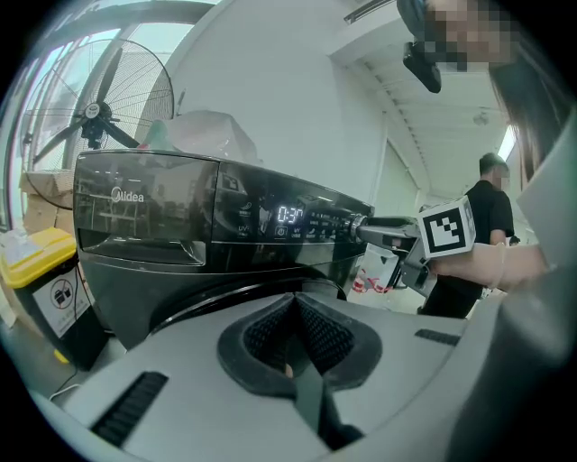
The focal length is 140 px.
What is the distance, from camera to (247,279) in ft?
0.558

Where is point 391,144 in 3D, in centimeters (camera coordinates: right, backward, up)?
(182.6, -188.9, 151.4)

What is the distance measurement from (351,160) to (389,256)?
3.482 feet

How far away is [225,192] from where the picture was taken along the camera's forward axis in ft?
0.455

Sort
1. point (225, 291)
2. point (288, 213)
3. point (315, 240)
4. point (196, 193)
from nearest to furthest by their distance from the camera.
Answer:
point (196, 193) → point (225, 291) → point (288, 213) → point (315, 240)

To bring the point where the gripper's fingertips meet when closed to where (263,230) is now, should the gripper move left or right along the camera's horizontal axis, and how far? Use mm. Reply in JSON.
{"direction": "left", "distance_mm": 42}

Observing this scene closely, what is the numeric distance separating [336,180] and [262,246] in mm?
1270

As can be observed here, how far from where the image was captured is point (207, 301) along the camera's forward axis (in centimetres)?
13.1

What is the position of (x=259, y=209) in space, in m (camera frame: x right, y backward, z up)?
(-0.038, -0.162, 0.023)

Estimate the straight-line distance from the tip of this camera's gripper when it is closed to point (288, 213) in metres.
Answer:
0.106

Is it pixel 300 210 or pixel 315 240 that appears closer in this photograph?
pixel 300 210

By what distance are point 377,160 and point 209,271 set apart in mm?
2115

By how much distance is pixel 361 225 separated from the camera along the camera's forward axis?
10.67 inches

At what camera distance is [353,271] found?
0.357 m

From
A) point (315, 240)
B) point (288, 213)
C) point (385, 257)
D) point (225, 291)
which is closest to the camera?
point (225, 291)

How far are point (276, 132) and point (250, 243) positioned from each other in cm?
95.4

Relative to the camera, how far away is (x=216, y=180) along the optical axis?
0.431 feet

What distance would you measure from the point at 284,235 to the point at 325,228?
8.0 centimetres

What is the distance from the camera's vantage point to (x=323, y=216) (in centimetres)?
22.1

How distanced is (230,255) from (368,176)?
184.2 cm

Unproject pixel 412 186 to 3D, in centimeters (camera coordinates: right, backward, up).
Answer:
(357.4, -310.6, 124.3)

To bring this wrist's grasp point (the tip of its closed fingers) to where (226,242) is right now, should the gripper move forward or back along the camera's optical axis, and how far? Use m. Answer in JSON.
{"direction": "forward", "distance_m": 0.041}

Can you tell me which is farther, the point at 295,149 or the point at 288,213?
the point at 295,149

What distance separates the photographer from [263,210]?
0.542ft

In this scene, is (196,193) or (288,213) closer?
(196,193)

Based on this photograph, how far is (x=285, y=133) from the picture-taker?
0.860 metres

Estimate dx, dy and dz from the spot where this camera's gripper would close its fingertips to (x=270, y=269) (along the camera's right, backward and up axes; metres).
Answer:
(-0.037, -0.081, -0.005)
